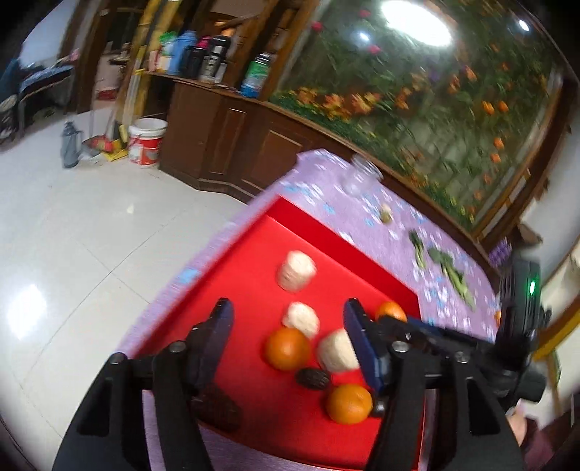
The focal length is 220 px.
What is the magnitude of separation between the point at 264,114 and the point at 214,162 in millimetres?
479

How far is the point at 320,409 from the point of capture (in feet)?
0.457

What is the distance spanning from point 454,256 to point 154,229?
1.430 metres

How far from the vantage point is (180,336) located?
0.133 metres

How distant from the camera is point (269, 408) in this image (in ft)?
0.415

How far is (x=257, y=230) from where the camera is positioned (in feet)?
0.811

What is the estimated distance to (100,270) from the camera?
30.65 inches

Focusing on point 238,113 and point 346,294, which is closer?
point 346,294

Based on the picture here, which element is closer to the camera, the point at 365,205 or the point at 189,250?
the point at 365,205

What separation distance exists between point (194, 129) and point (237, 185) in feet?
1.723

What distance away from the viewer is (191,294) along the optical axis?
0.456 feet

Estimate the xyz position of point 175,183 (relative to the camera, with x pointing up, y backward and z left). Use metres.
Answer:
(0.446, -1.440, 0.831)

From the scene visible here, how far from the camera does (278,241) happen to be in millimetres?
253

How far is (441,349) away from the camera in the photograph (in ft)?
0.366

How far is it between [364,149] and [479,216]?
103.6cm

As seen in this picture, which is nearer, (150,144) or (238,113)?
(238,113)

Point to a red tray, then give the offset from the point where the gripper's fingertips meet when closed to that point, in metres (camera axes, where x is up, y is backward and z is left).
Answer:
[254,254], offset (0.025, -0.092, 0.035)

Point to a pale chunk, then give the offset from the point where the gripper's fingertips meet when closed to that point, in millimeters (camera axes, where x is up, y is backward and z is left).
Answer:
(301, 320), offset (-27, -42, -10)

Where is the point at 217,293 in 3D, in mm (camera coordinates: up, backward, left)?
(-40, -172, 58)
